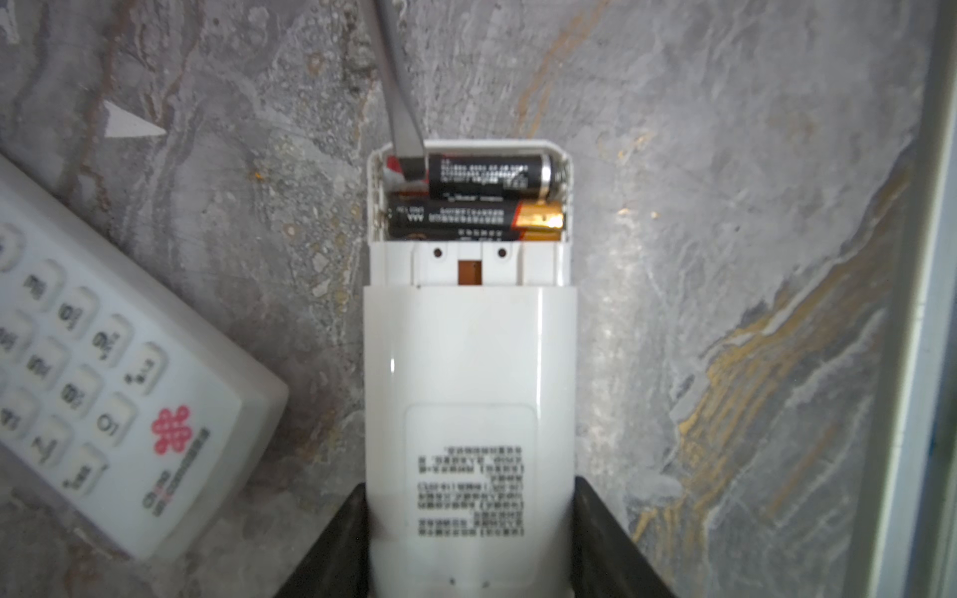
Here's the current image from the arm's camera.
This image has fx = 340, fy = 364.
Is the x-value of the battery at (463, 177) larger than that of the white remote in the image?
yes
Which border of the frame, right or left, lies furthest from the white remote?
right
